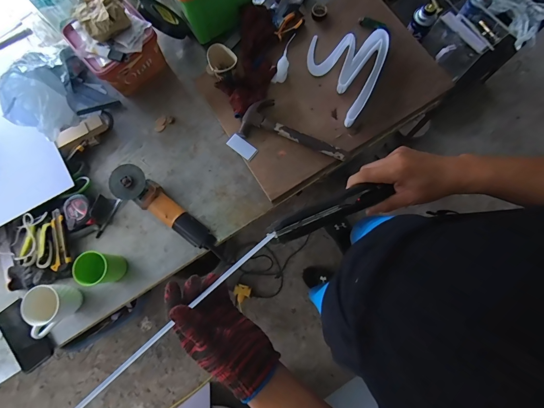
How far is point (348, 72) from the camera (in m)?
0.79
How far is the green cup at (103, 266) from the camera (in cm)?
70.5
